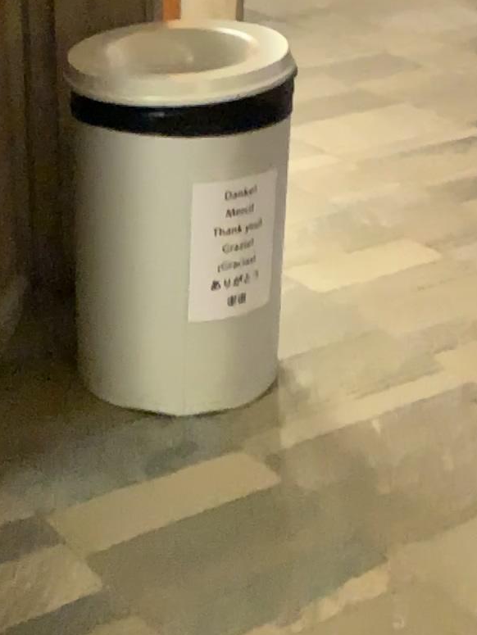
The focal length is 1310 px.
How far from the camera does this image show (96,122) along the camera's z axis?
2477mm

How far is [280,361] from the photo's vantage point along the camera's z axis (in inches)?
116

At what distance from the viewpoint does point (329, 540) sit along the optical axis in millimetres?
2340

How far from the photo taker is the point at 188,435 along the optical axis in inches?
104

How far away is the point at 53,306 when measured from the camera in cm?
317

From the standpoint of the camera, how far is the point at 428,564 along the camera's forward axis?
2283 millimetres

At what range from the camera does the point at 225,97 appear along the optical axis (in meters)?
2.45
